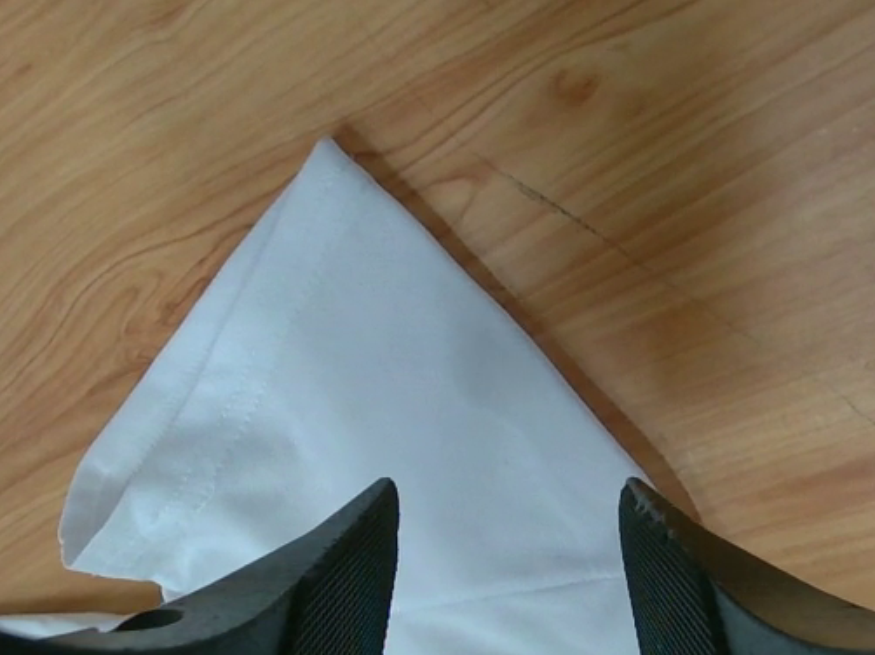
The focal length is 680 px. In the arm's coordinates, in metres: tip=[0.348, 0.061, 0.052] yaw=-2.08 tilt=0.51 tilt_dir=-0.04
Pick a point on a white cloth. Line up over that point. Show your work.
White cloth: at (342, 359)
Going straight down, the gripper lands at: (542, 436)
Gap right in the image ≈ -0.056 m
Gap up in the image ≈ 0.017 m
Image right, in the arm's axes = (cos(yaw), sin(yaw)) = (cos(-2.08), sin(-2.08)) = (-0.487, -0.873)
Image up, in the arm's axes = (-sin(yaw), cos(yaw)) = (0.873, -0.487)
Move = gap right × image right + gap up × image up = -0.056 × (-0.487, -0.873) + 0.017 × (0.873, -0.487) = (0.042, 0.041) m
New position = tip + move = (0.348, 0.061) + (0.042, 0.041) = (0.390, 0.102) m
Distance to move = √(0.042² + 0.041²) = 0.059 m
Lined up before the move (within 0.02 m)? 0.059 ≥ 0.02, so no
